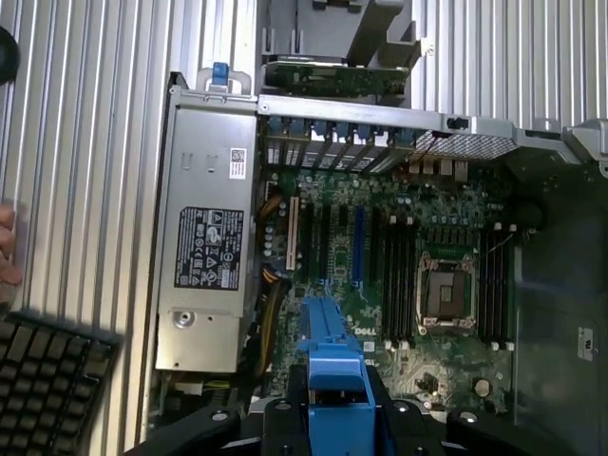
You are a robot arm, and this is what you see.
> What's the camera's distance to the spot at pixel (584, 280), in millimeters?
373 millimeters
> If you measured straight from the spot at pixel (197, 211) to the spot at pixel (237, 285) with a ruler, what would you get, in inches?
2.7 inches
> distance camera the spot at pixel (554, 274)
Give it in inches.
16.4 inches
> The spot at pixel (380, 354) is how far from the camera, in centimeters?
45.2 centimeters
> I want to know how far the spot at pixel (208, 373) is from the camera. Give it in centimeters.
36.0 centimeters
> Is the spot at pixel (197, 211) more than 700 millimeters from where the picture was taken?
No
